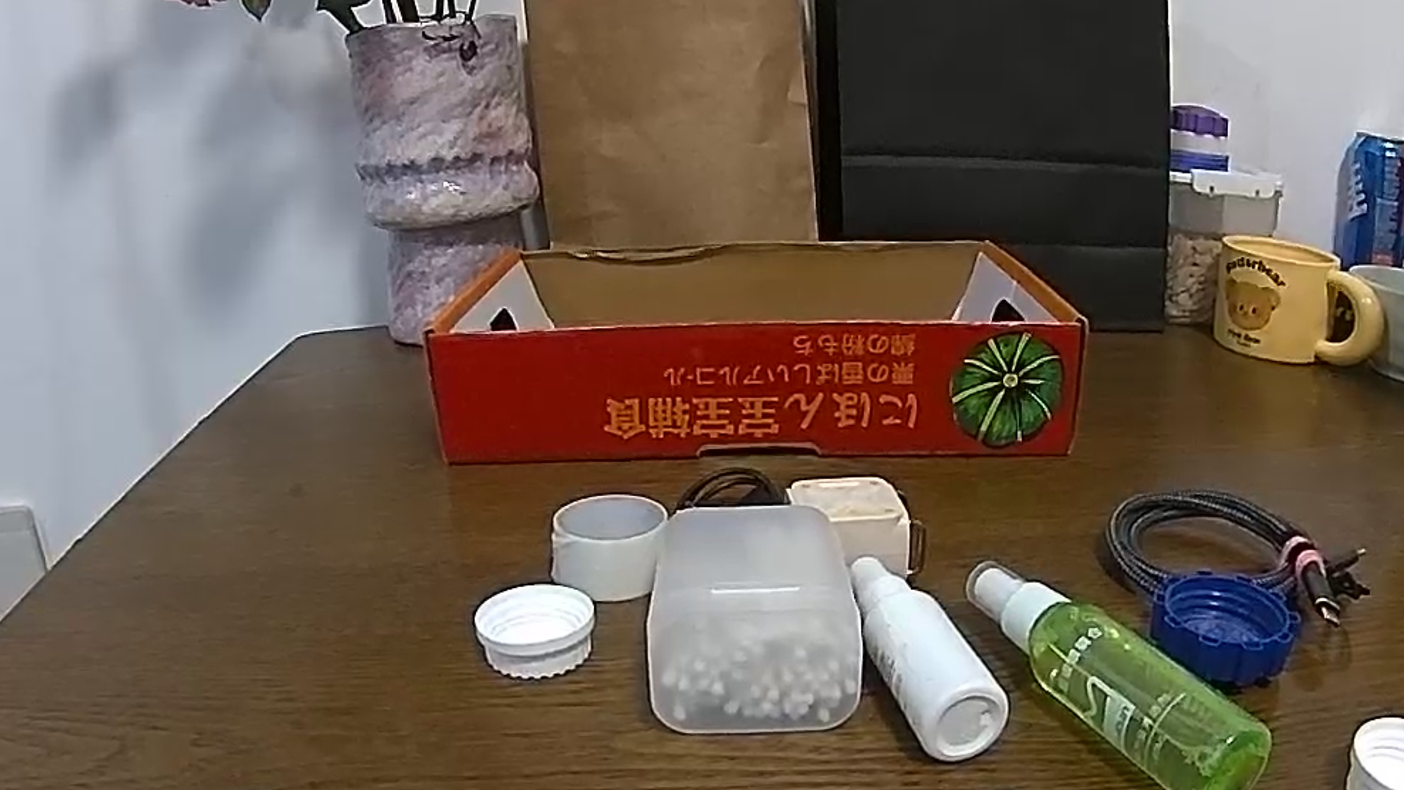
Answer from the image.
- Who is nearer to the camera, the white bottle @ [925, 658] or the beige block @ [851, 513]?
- That's the white bottle.
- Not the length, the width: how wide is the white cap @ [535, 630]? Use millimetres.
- I'd put it at 42 mm.
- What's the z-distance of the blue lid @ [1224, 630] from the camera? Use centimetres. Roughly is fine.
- 34 cm, roughly.
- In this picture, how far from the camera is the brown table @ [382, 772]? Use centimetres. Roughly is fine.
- Depth: 32 cm.
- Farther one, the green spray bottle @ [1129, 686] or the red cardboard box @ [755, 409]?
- That would be the red cardboard box.
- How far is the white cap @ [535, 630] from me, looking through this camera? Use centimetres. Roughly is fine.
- 36 cm or so.
